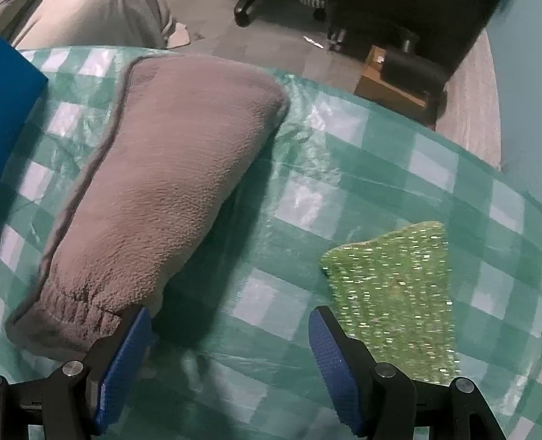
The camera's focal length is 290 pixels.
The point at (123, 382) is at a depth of 0.073 metres.
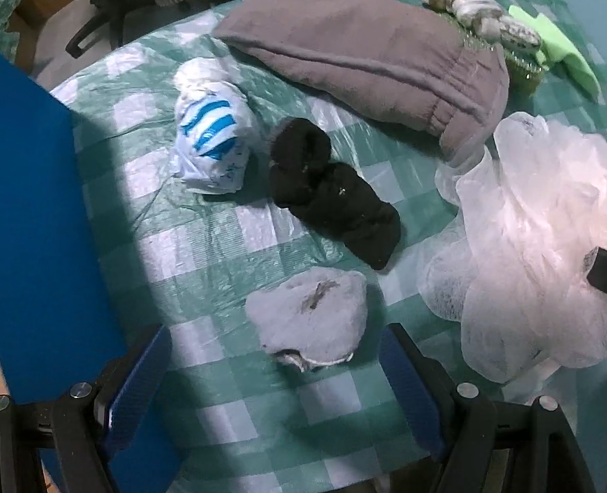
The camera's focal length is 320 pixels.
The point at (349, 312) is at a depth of 0.145 metres.
